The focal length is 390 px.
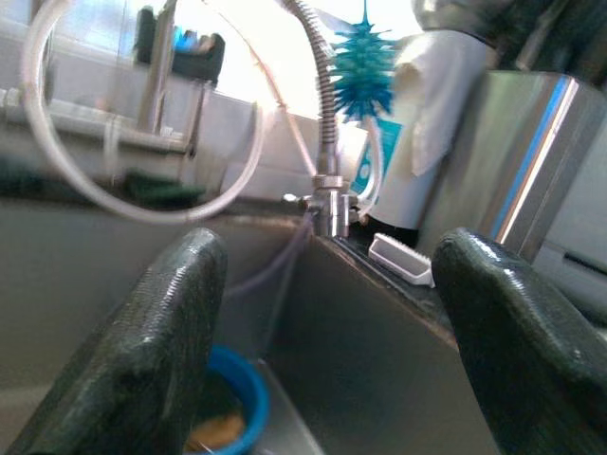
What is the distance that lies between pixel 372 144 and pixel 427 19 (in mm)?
188

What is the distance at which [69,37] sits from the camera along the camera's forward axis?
0.355 metres

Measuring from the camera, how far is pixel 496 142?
391 millimetres

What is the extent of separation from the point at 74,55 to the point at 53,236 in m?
0.174

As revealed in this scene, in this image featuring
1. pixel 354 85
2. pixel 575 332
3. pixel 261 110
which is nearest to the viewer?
pixel 575 332

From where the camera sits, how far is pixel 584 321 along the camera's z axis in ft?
0.203

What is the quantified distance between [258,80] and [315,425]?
0.410 metres

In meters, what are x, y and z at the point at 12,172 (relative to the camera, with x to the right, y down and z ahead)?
(-0.255, -0.045, 0.328)

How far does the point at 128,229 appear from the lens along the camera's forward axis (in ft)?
1.236

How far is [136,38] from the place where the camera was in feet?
1.267

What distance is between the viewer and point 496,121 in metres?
0.393

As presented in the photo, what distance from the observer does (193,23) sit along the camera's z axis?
406 millimetres

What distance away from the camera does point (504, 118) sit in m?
0.387

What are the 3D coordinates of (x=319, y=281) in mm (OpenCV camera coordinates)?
(16, 68, 455)

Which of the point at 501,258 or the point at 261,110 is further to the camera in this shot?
the point at 261,110

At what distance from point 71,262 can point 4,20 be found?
0.707 ft

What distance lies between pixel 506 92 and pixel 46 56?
1.407 feet

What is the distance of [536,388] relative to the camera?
0.200ft

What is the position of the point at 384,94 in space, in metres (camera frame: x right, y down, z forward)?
(0.067, -0.112, 0.325)

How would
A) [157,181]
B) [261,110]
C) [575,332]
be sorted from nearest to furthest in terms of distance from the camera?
[575,332], [157,181], [261,110]

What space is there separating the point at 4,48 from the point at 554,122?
50.5 centimetres

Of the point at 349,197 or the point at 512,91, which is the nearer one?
the point at 349,197

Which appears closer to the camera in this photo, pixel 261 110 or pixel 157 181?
pixel 157 181
